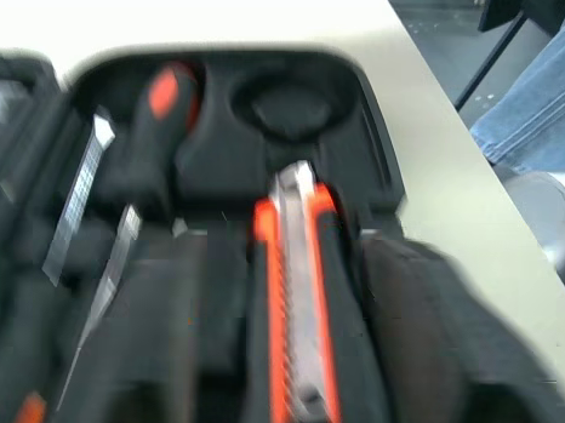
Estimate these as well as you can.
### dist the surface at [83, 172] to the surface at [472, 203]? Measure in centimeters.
16.3

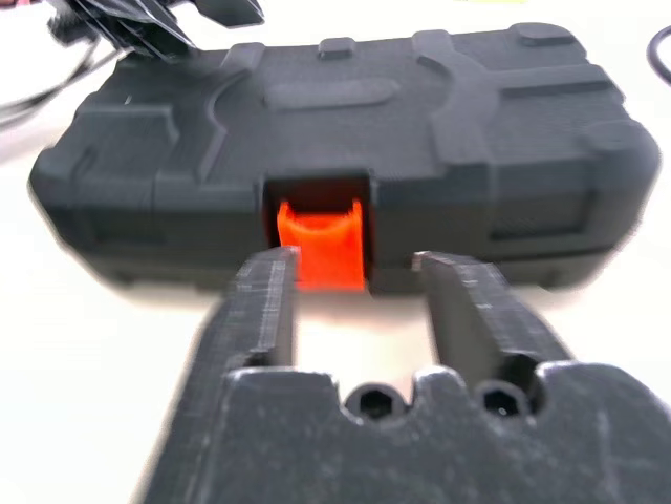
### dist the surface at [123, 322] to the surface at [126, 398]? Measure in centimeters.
3.7

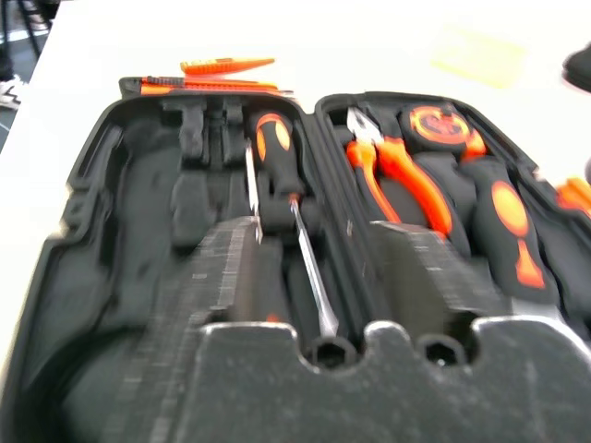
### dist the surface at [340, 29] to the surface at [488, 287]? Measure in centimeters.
50.5

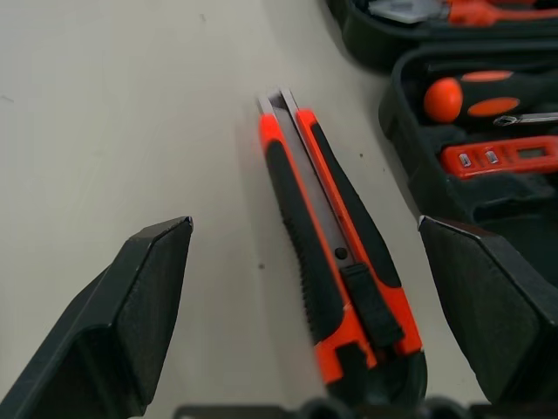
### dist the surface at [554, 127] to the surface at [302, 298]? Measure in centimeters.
16.8

